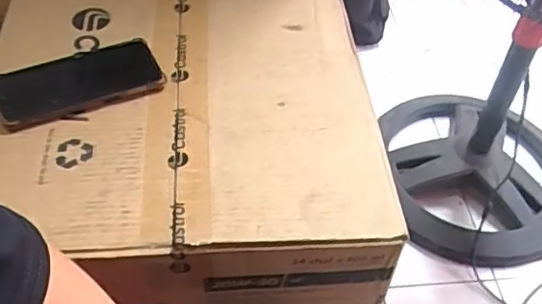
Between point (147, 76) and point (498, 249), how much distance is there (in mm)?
730

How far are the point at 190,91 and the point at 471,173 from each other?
66.9cm

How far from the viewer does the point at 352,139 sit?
593mm

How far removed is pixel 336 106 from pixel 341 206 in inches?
4.96

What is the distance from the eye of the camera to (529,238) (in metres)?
1.07

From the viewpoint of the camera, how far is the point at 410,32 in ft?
5.08

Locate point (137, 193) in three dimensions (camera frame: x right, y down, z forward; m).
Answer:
(-0.121, 0.038, 0.542)

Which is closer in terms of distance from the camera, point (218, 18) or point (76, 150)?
point (76, 150)

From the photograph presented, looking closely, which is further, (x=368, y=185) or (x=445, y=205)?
(x=445, y=205)

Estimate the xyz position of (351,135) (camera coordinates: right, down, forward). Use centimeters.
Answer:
(8.0, -1.7, 59.6)

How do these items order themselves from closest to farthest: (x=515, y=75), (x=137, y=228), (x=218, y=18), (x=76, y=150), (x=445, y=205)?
(x=137, y=228) < (x=76, y=150) < (x=218, y=18) < (x=515, y=75) < (x=445, y=205)

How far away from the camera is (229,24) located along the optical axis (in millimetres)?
717

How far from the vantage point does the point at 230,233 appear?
1.678ft

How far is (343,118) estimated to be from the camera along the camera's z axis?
0.61m

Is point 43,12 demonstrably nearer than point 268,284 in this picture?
No

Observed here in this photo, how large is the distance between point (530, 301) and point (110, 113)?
2.600 feet

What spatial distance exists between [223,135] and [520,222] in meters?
0.70

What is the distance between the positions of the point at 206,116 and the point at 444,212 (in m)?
0.65

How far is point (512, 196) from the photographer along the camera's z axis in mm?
1079

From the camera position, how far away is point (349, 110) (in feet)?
2.03

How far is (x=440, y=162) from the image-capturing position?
1.14 m

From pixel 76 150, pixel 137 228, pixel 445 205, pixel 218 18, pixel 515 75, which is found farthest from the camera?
pixel 445 205

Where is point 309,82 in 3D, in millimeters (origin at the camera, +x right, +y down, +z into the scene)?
(42, -75, 651)
